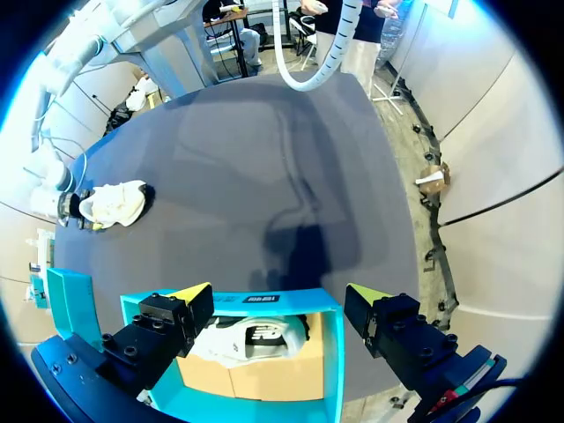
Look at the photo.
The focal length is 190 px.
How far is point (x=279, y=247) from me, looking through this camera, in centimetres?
36.7 cm
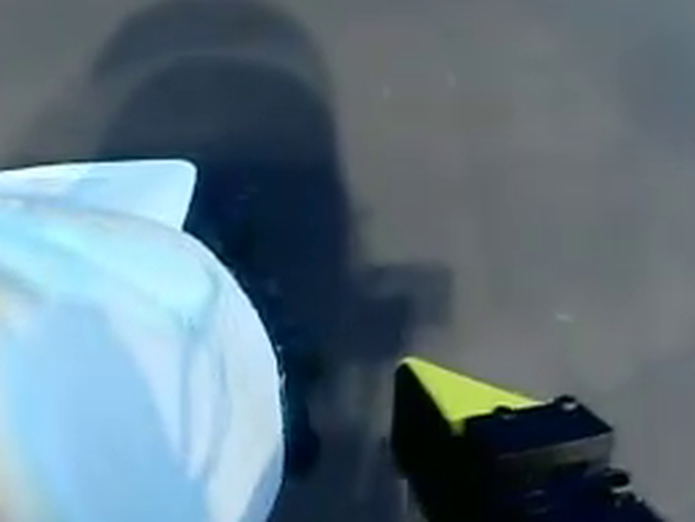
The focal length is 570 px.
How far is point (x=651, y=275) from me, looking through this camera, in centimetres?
19.2 cm
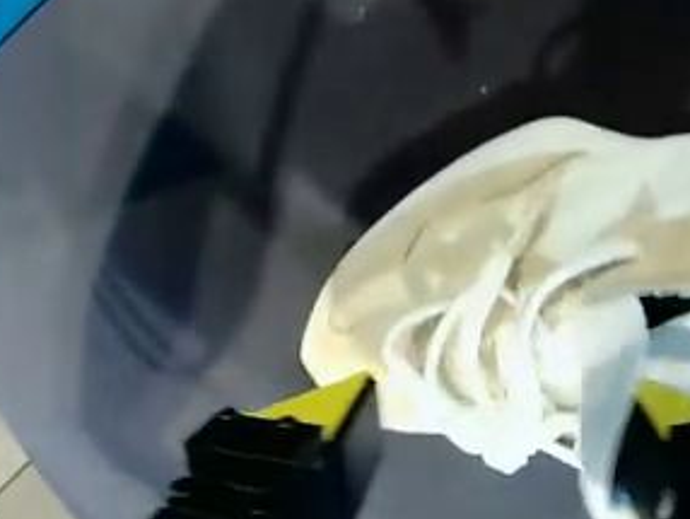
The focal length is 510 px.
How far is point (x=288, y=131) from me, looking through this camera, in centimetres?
23.1 cm
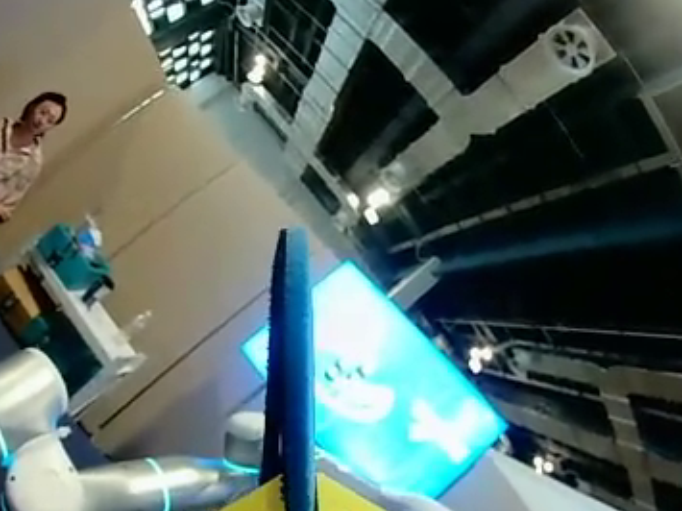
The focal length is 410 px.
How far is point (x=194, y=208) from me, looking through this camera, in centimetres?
228.6 cm
